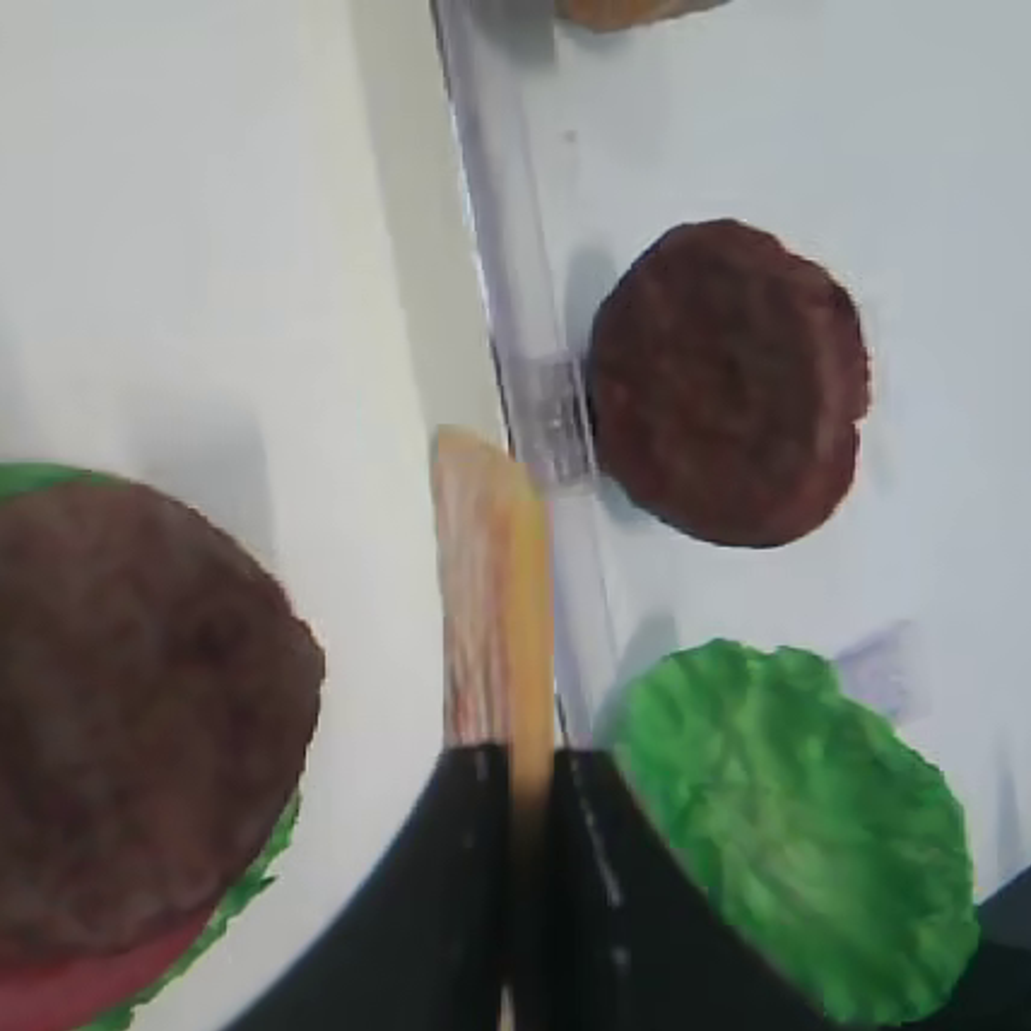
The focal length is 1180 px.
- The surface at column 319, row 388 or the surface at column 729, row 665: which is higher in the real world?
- The surface at column 729, row 665
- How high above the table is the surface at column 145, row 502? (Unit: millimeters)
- 43 millimetres
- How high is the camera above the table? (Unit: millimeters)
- 272 millimetres
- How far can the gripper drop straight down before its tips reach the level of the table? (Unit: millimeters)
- 177 millimetres
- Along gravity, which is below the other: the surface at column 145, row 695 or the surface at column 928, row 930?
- The surface at column 145, row 695
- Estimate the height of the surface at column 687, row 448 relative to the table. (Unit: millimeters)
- 42 millimetres
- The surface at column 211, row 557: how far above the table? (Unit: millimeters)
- 44 millimetres
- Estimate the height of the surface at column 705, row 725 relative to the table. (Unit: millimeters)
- 28 millimetres
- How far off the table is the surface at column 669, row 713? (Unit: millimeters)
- 18 millimetres
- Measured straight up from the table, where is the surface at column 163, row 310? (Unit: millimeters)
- 0 millimetres
